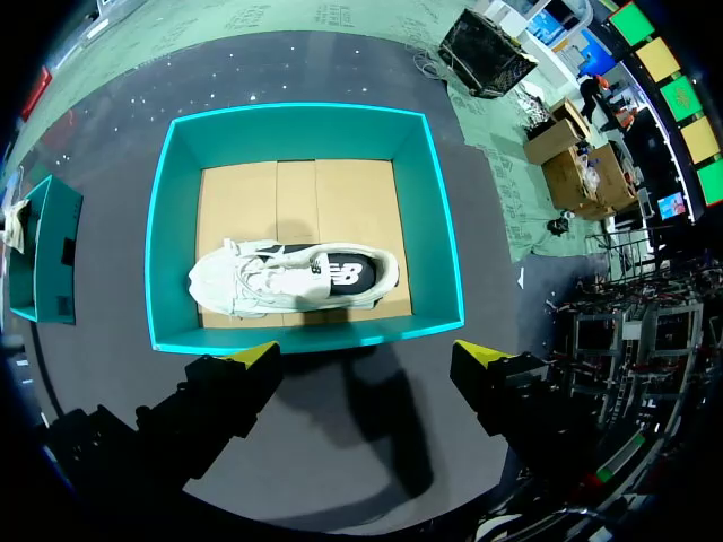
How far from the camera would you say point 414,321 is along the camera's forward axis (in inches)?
12.35

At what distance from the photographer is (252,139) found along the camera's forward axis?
301mm

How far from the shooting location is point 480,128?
1.599 meters

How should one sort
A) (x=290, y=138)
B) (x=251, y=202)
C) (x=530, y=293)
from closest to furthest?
(x=290, y=138), (x=251, y=202), (x=530, y=293)

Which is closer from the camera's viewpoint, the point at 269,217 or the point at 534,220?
the point at 269,217

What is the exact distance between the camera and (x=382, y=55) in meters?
1.489

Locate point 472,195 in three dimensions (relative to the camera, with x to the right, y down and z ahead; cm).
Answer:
(23.5, -14.2, 48.1)

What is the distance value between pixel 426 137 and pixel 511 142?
6.734 ft

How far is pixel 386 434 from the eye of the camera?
0.352 meters

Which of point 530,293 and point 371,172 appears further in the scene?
point 530,293

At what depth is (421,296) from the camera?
36.2 centimetres

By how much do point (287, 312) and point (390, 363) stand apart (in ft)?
0.658

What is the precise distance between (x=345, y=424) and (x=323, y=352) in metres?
0.139

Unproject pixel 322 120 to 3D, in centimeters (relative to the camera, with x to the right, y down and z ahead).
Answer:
(-6.2, -19.7, 29.3)

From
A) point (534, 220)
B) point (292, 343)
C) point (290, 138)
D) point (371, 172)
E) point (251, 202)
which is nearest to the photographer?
point (292, 343)

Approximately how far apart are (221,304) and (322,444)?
29.2 centimetres

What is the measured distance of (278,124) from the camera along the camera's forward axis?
0.929 feet

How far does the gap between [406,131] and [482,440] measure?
0.672 m

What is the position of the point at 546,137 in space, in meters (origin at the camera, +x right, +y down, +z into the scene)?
(1.611, -1.102, 1.483)

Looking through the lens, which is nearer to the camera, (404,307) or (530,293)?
(404,307)

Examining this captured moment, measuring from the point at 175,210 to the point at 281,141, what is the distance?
0.626 feet

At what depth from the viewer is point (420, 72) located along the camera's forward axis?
155.2 cm

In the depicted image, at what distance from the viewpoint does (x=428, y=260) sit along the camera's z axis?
33.3cm
